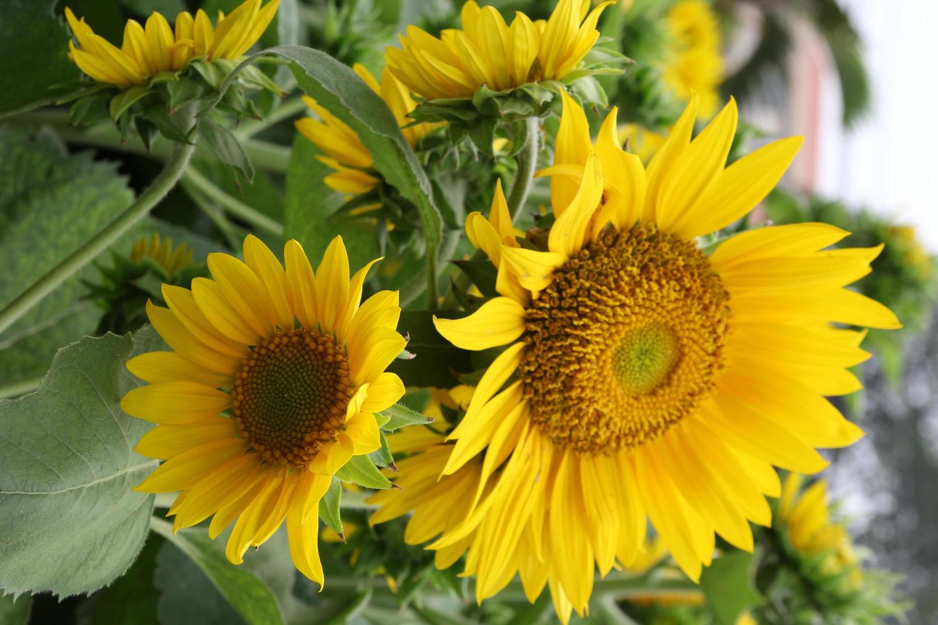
What distance is there between the green leaf at pixel <369, 132> and the yellow flower at pixel <265, 393>? (Unit: millimetres) Return JSON.

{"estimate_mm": 117}

Let me know the depth of the yellow flower at pixel <265, 393>. (Unit: millimetres) Return JSON.

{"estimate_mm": 533}

What's the distance from my viewpoint to the green leaf at pixel <369, 132>? (Unit: millimetres) Return JSON.

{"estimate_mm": 556}

Camera distance of the spot at pixel <121, 470>? (Unit: millimetres) Return JSON.

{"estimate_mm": 535}

How far away does the spot at pixel <770, 446> sit from the point where this was shot? (Unit: millimetres) Return JSON.

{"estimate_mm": 610}

Depth reading at the spot at pixel <470, 291>? (Unit: millimetres) Return JSON.

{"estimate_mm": 571}

What distance separates the spot at pixel <692, 229> from the camera? (Unit: millimetres) Return JSON.

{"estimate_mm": 602}

